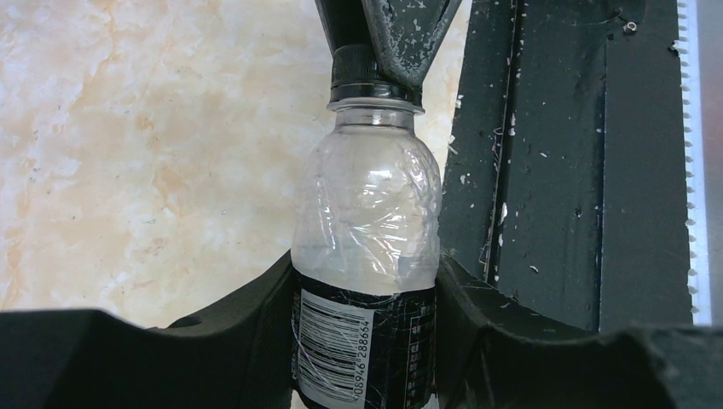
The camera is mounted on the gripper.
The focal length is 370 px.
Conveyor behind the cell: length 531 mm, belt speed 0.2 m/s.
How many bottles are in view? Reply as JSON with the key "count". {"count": 1}
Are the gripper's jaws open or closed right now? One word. Closed
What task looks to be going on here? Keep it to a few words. Gripping and handling a plastic bottle
the depth at the spot at x=563, y=170, in centimetres? 24.3 cm.
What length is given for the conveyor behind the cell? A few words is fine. 531 mm
How far do you reckon the point at x=477, y=351 is from the spot at x=563, y=170, in centimetres? 20.4 cm.
